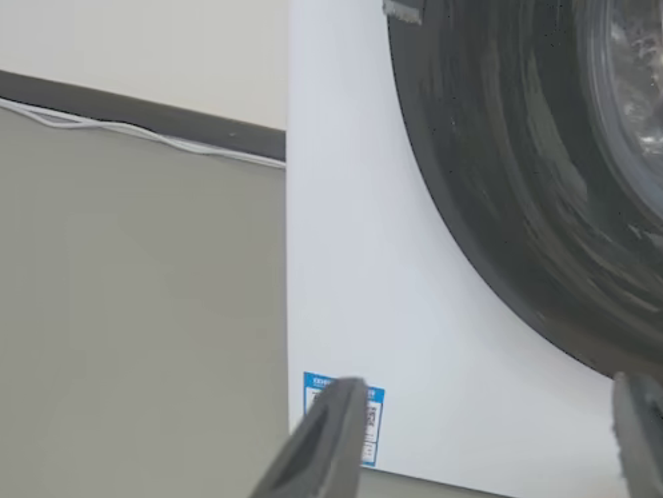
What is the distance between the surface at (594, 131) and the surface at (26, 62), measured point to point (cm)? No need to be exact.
The distance is about 105 cm.
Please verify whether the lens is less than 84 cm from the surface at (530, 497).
yes
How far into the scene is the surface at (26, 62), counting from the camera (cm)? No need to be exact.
118 cm or so.
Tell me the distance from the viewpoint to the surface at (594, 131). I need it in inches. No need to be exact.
Roughly 15 in.
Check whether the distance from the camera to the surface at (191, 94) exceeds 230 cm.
no
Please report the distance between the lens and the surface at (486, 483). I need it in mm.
The depth is 573 mm.
